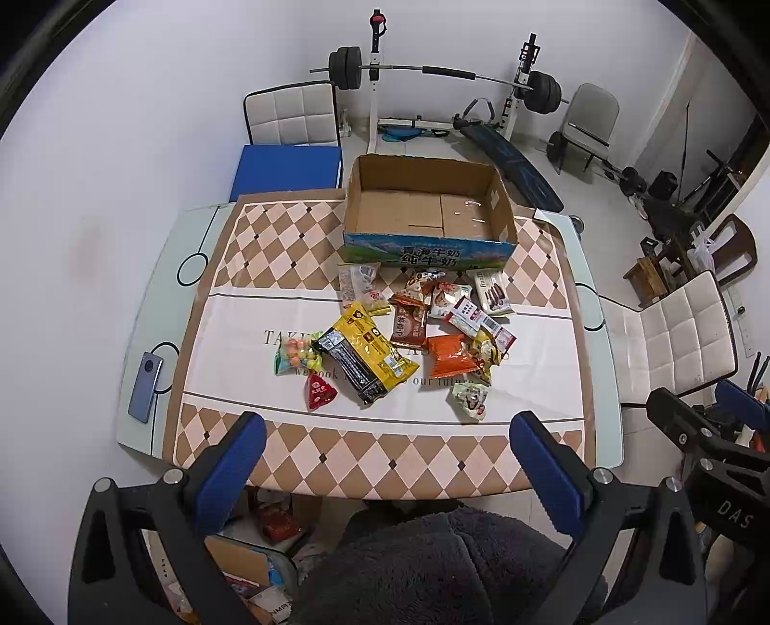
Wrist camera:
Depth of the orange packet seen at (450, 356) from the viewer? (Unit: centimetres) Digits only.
48.1
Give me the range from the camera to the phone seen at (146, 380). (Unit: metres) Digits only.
0.476
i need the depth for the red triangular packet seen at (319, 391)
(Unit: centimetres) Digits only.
47.2
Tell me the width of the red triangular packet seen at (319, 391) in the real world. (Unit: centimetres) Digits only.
5.0
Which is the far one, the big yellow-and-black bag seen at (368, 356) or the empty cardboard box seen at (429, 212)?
empty cardboard box
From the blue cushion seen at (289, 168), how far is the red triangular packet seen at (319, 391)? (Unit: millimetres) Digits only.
921
